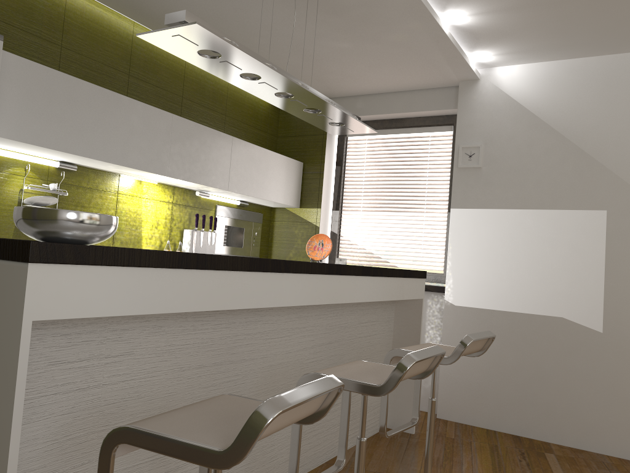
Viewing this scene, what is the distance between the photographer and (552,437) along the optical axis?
151 inches

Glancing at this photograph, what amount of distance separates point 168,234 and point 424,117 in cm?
240

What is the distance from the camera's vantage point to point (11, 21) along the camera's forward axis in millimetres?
3076

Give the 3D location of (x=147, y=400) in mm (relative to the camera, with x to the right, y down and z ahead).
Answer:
(-596, 583, 1946)

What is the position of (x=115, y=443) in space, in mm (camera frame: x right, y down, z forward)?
(-448, 463, 1225)

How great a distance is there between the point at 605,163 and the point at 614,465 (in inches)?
78.5

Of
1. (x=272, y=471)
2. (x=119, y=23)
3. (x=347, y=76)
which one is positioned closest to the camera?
(x=272, y=471)

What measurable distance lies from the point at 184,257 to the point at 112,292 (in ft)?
0.96

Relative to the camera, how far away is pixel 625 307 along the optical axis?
3674mm

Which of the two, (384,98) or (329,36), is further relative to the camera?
(384,98)

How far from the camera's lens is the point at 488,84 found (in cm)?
426

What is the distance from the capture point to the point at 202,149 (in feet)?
13.1

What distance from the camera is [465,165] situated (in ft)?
14.0

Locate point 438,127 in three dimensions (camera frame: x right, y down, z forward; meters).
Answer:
(1.07, -0.94, 4.73)

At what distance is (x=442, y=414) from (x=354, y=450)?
115 centimetres

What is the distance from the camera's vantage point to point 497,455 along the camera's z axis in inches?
137

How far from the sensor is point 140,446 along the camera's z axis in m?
1.19

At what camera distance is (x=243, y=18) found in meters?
3.53

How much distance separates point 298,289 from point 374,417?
170cm

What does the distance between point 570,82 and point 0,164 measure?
3793 mm

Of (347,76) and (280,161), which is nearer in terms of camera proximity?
(347,76)

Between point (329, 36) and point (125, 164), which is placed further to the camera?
point (329, 36)

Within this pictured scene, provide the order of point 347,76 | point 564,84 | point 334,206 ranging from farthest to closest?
point 334,206 > point 347,76 > point 564,84
